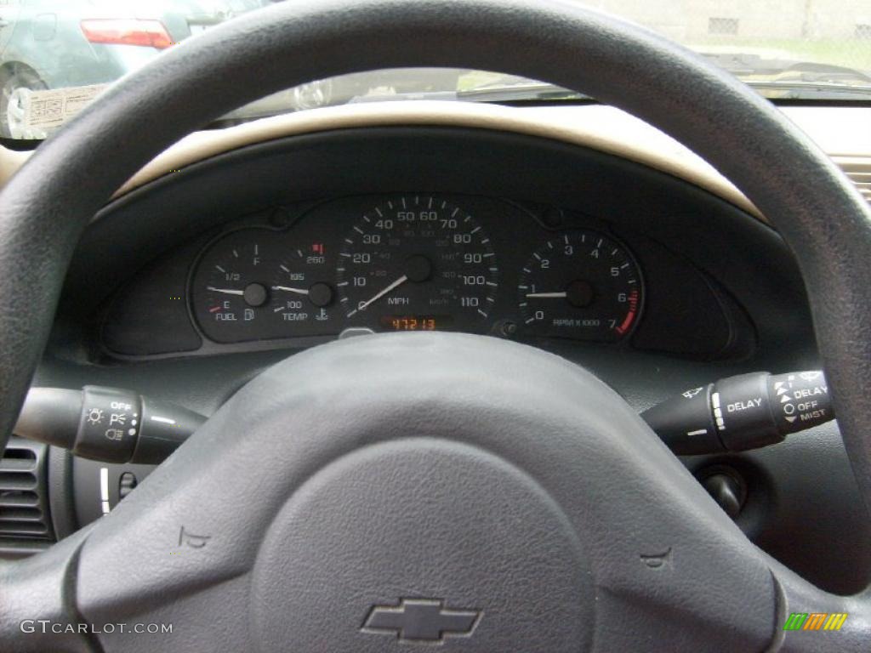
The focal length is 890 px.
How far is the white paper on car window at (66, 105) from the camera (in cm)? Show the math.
Edge pixels: (24, 98), (106, 89)
Actual size ≈ 5.1 cm
Apparent size = √((106 − 24)² + (98 − 89)²) = 82 px
Depth = focal length × actual size ÷ apparent size = 890 × 5.1 ÷ 82 = 55.4 cm
